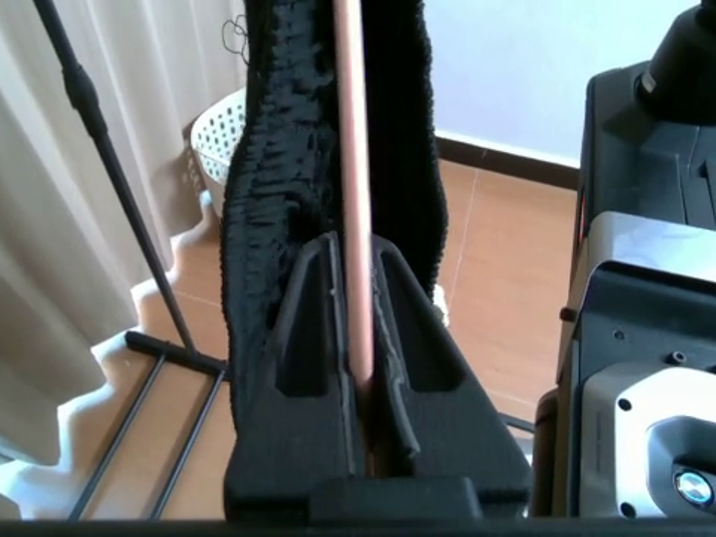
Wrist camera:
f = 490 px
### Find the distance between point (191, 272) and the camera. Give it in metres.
approx. 1.43 m

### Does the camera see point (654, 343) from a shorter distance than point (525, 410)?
yes

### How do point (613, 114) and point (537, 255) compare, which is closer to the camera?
point (613, 114)

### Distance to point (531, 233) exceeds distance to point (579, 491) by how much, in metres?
approx. 1.32 m

